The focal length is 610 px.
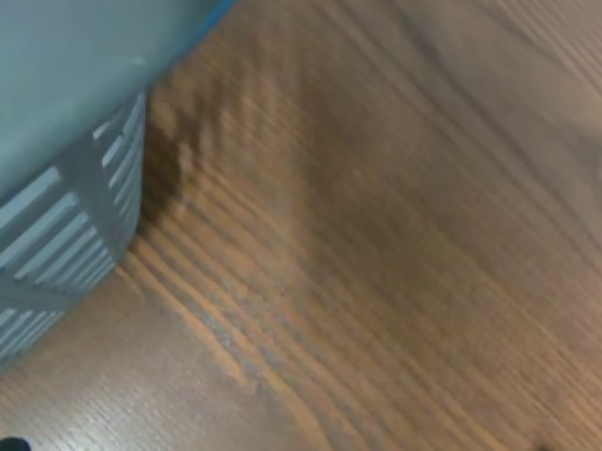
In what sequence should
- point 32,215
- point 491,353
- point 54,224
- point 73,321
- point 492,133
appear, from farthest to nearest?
1. point 492,133
2. point 491,353
3. point 73,321
4. point 54,224
5. point 32,215

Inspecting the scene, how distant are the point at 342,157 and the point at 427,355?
0.416ft

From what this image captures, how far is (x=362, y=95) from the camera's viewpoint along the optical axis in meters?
0.377

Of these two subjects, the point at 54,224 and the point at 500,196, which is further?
the point at 500,196

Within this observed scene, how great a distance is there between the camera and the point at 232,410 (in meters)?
0.323

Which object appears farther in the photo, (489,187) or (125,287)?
(489,187)

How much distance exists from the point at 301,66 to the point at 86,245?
8.32 inches

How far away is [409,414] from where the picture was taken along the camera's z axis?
1.100ft

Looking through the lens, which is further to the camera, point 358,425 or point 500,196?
point 500,196

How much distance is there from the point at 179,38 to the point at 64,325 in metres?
0.267

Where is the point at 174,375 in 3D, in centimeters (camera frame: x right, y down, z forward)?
(-6.8, 8.1, 32.3)

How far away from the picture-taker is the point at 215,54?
0.369 m

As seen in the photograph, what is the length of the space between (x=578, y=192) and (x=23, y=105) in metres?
0.367

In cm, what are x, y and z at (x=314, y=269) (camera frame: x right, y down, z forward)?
(0.8, 2.5, 34.7)

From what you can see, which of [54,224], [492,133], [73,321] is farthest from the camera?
[492,133]

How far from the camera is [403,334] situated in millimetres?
346

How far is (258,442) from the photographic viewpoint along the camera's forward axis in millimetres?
321

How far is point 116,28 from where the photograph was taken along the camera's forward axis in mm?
89

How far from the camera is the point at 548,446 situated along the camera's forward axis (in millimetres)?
342

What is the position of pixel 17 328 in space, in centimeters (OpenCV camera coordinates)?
(-10.4, 3.8, 22.4)

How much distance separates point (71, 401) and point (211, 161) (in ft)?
0.494

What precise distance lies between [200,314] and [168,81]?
13.8cm

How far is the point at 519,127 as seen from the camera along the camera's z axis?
38.6 cm
